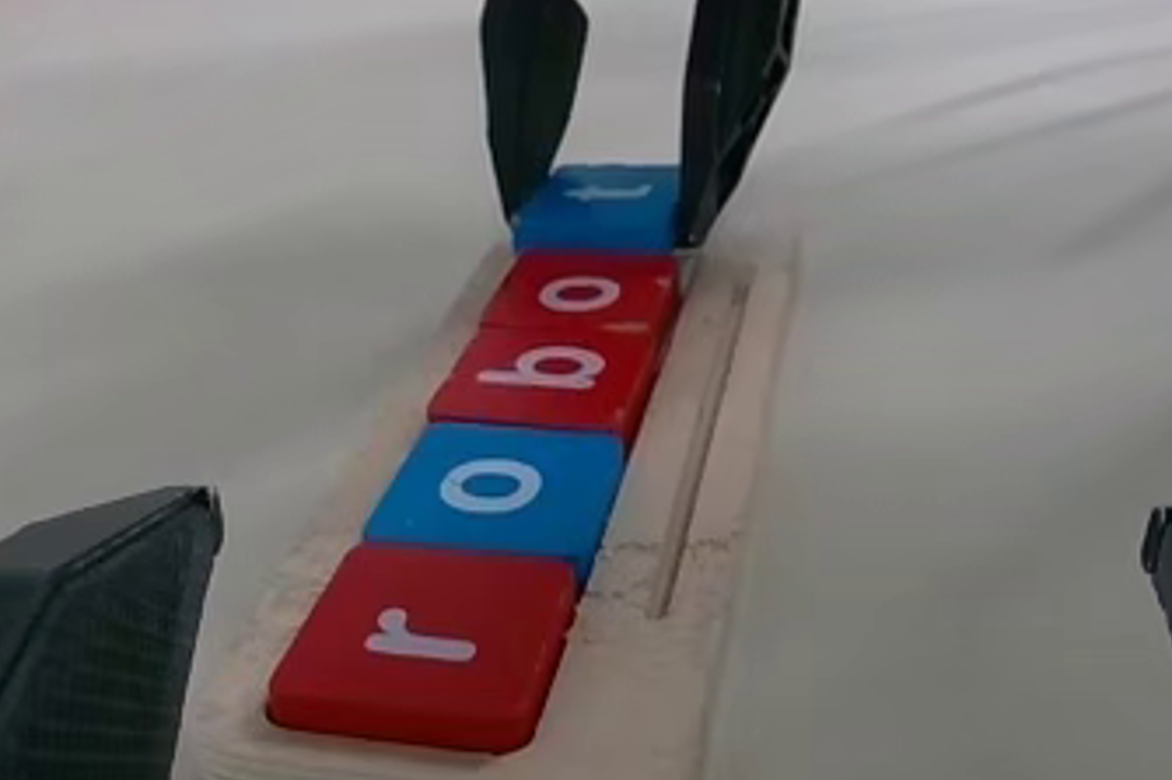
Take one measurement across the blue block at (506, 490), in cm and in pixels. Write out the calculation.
Physical size ≈ 2.9 cm
Opposite edges: (400, 472), (610, 509)
Size in the image = √((610 - 400)² + (509 - 472)²) = 213 px
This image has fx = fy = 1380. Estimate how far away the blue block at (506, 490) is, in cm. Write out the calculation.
Depth = focal length × physical size / size in the image = 1380 × 2.9 / 213 = 18.8 cm
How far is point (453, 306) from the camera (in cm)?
24.4
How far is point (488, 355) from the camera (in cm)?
21.4
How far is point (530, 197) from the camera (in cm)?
25.8
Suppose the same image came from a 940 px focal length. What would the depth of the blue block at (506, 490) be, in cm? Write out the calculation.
Depth = focal length × physical size / size in the image = 940 × 2.9 / 213 = 12.8 cm
